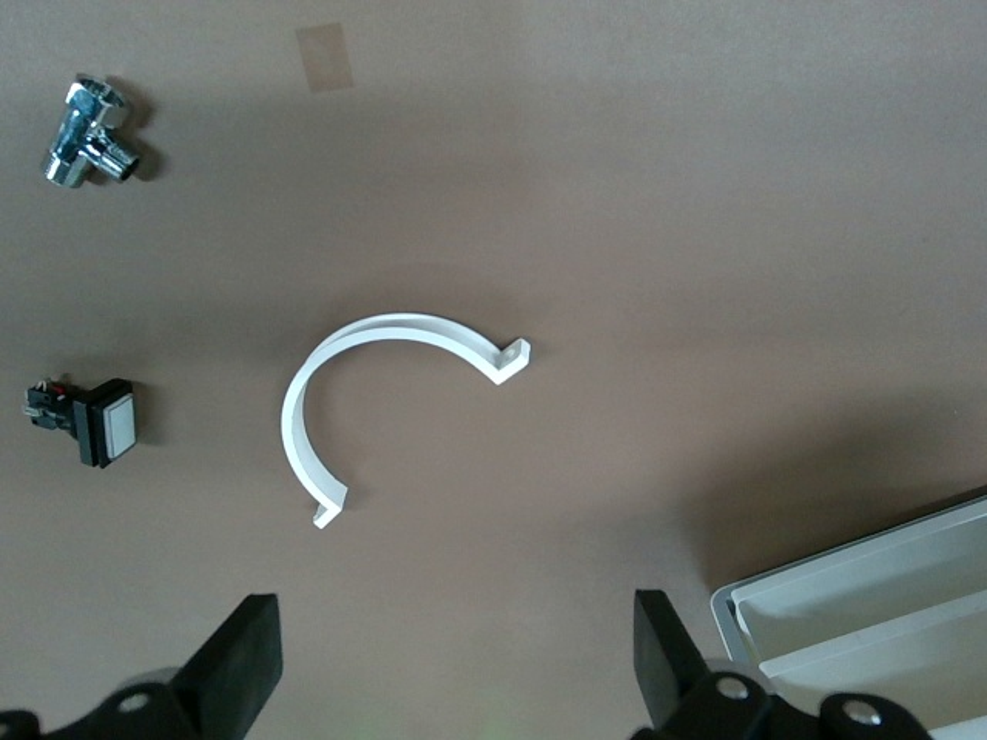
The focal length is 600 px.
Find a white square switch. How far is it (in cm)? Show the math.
Position in the image: (93, 424)
Edges: (38, 425), (135, 423)
Apparent span = sqrt((135 - 38)**2 + (425 - 423)**2) = 97 px
Physical span ~ 5.9 cm
Depth = focal length * physical span / apparent span = 600 * 5.9 / 97 = 36.5 cm
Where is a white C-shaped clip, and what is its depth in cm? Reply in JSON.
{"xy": [295, 410], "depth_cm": 38.6}
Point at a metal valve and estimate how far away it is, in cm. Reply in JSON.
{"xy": [85, 133], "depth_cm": 30.2}
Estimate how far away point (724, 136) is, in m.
0.320
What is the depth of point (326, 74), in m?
0.305
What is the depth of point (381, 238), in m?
0.345
